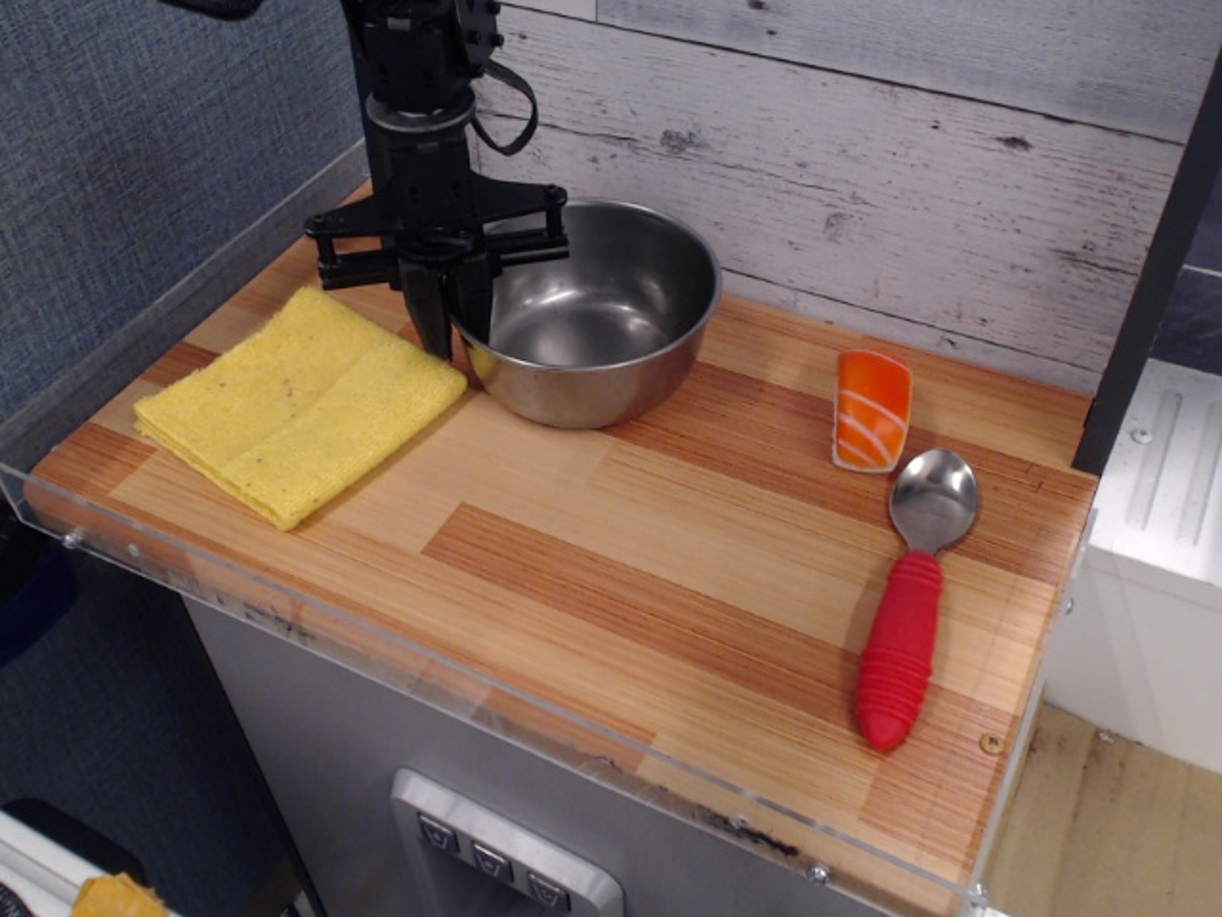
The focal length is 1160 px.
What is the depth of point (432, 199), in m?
0.442
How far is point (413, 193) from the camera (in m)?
0.438
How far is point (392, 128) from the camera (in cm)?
41.4
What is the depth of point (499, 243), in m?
0.471
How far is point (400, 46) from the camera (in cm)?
40.0
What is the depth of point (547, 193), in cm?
46.4
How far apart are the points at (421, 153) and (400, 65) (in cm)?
3.4
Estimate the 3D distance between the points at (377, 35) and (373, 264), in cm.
9.5
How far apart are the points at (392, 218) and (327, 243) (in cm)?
2.8
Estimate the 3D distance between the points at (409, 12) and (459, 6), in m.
0.023
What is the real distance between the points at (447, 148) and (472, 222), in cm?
3.4
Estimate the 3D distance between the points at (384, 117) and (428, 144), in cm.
1.8
